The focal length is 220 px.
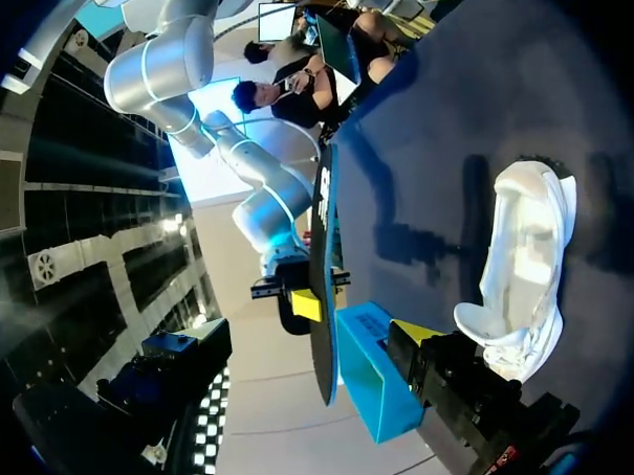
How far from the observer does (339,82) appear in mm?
1003

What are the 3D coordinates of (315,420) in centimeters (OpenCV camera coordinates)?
(0.6, 165.2, 150.3)

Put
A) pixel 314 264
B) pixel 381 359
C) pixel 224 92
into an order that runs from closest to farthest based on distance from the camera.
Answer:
pixel 314 264 < pixel 381 359 < pixel 224 92

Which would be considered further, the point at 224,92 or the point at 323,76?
the point at 224,92

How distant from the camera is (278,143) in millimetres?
1871

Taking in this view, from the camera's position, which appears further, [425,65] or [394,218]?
[394,218]

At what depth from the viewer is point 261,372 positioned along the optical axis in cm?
213.2

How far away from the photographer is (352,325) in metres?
0.592

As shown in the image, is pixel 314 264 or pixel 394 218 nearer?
pixel 314 264

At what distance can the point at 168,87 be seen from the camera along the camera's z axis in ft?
0.702

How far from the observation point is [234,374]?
6.838ft

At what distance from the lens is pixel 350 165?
2.483 feet

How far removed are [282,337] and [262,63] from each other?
313.7cm

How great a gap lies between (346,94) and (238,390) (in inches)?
108.95

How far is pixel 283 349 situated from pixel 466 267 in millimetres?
2490

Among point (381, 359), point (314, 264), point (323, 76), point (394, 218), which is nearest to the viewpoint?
point (314, 264)

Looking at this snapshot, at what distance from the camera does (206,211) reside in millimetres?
2108

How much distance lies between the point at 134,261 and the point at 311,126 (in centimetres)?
503.3

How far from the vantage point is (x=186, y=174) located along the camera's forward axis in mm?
1623

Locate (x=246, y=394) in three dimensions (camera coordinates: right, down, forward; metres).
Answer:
(-0.732, 1.676, 1.833)

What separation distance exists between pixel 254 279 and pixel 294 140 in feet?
5.177

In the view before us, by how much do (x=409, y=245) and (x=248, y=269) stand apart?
2.178m

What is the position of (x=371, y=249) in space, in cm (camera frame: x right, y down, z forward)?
(17.5, 3.9, 69.8)
